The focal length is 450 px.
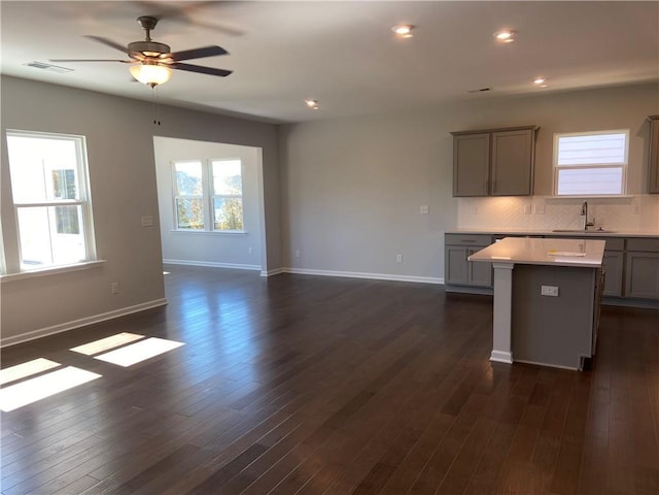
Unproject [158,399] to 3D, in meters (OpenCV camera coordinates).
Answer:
(-1.20, 1.07, 3.19)

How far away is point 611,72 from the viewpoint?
482 centimetres

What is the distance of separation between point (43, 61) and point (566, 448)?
4.85 m

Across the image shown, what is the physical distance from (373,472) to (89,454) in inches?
62.0

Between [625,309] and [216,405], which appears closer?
[216,405]

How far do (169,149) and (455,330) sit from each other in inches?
274

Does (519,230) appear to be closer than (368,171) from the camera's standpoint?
Yes

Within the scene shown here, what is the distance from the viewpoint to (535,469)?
230 cm

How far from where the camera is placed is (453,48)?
12.5 ft

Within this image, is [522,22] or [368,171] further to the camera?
[368,171]

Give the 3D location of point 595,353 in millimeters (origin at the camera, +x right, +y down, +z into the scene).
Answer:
(2286, 907, 3900)

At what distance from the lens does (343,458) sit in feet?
8.00

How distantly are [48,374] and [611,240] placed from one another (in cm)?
592

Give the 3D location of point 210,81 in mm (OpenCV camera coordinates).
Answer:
(-1230, -1709, 4695)

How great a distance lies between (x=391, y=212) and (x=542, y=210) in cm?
218

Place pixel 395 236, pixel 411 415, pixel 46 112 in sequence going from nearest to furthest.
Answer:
pixel 411 415, pixel 46 112, pixel 395 236

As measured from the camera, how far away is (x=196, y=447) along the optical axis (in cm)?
257

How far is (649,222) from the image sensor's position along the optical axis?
5.57 m

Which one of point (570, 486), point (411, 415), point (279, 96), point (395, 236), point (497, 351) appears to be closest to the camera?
point (570, 486)

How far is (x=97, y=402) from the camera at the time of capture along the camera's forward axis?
3.16 metres

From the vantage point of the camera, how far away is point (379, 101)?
610 cm

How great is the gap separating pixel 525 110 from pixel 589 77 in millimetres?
1106

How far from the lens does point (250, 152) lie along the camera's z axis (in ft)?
27.3
